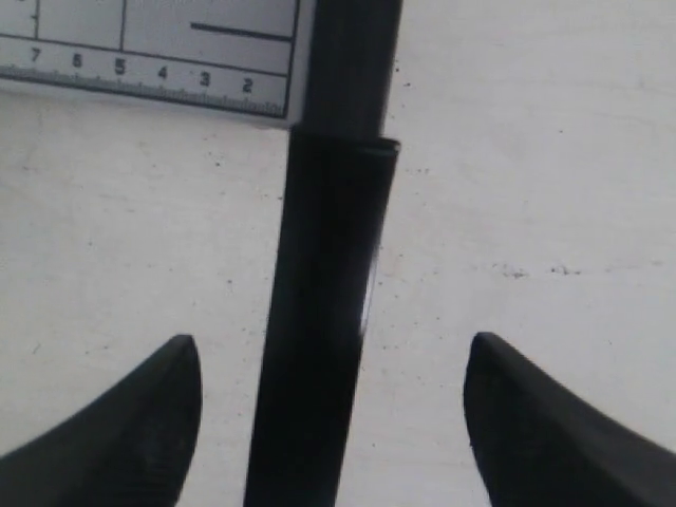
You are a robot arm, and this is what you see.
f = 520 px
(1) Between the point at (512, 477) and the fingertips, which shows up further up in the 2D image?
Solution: the fingertips
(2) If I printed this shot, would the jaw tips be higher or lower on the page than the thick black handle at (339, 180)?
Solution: lower
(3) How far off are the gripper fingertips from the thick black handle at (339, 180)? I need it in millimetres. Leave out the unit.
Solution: 51
